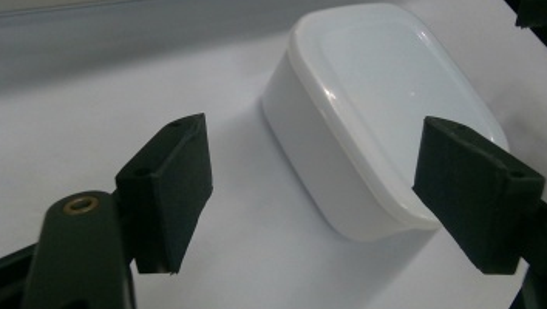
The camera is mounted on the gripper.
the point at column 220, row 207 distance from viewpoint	18 cm
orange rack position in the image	Orange rack not visible
